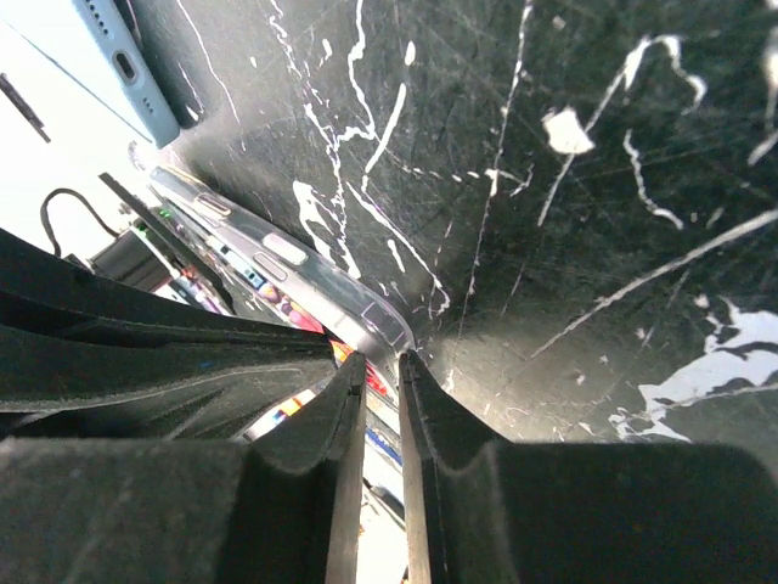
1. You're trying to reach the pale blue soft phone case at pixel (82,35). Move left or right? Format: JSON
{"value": "left"}
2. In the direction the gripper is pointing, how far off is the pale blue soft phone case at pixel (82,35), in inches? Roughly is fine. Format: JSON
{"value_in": 3}
